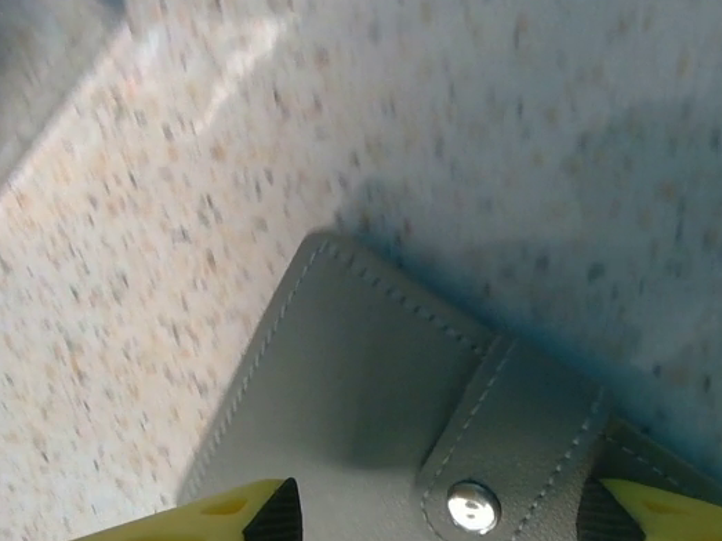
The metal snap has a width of 10 mm.
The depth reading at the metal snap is 95 mm.
